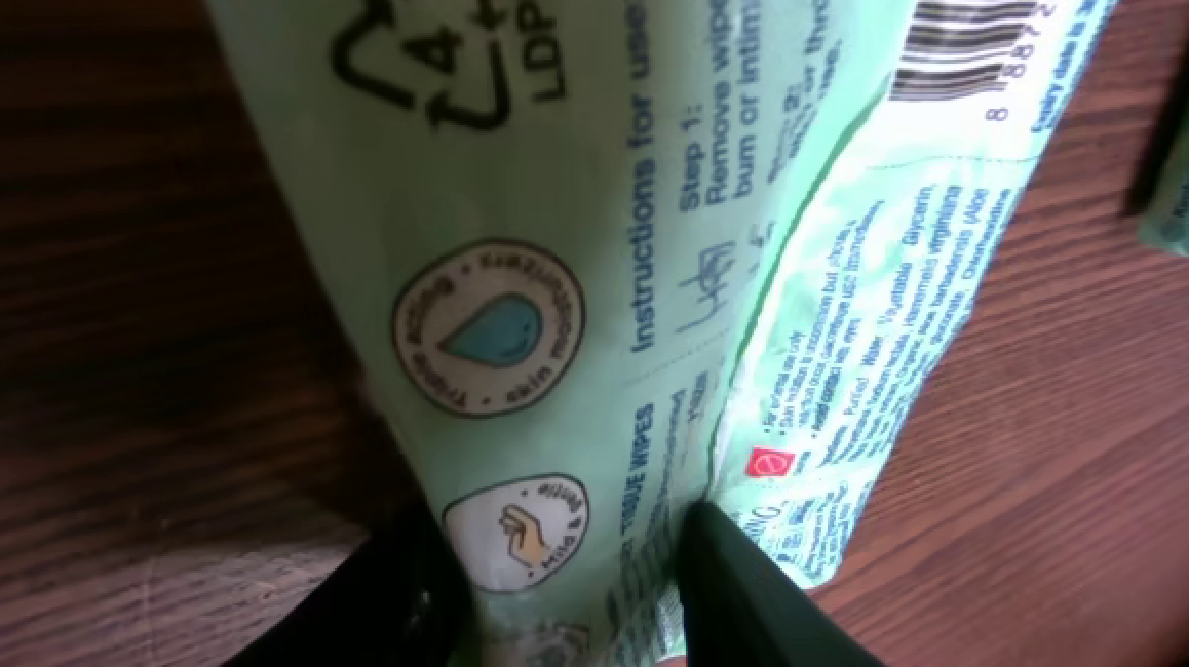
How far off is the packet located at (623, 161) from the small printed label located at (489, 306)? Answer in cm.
Straight line: 1.8cm.

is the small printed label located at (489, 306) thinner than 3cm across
yes

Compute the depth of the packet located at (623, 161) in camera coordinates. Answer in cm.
Approximately 6.1cm.

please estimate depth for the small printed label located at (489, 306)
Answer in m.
Close to 0.064m.

